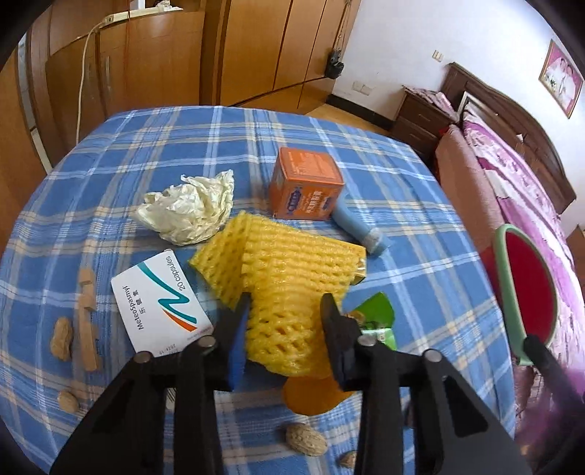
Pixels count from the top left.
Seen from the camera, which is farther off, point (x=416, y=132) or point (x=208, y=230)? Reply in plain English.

Point (x=416, y=132), it's more distant.

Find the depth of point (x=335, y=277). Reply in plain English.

It's 12.9 centimeters away.

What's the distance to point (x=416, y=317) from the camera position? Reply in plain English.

Its depth is about 15.8 centimeters.

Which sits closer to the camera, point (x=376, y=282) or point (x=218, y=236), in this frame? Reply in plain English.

Point (x=218, y=236) is closest.

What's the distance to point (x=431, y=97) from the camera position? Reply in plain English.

That's 123.2 centimeters.

